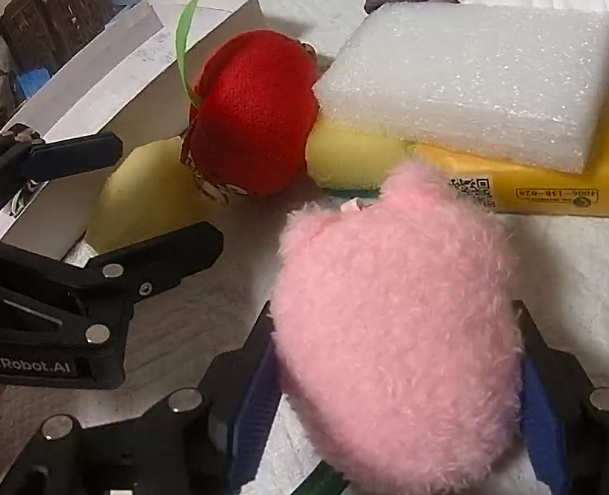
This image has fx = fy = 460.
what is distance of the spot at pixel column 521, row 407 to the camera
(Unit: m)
Close to 0.087 m.
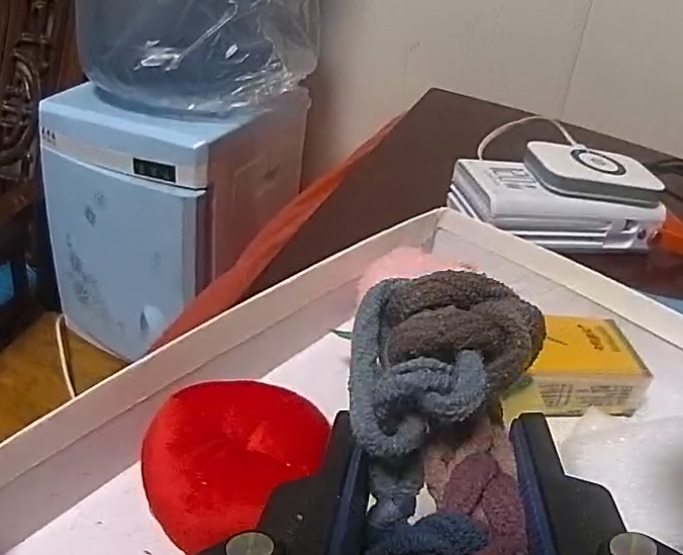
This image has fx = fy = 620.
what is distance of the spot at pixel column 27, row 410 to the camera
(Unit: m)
Close to 0.717 m.
